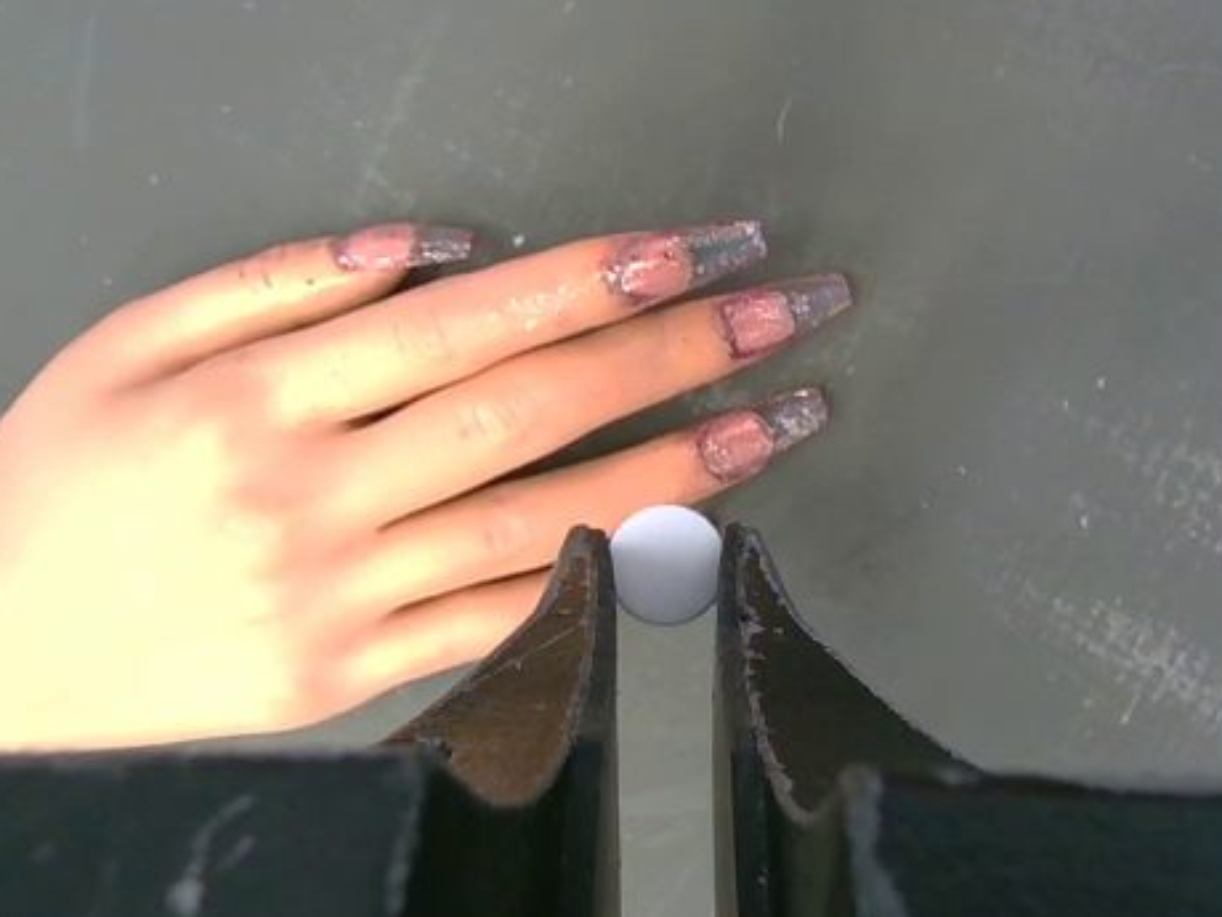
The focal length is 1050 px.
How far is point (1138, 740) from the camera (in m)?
0.179
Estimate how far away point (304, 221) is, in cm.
20.8
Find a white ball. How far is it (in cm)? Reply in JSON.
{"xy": [668, 546], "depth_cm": 13.2}
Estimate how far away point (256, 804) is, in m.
0.033
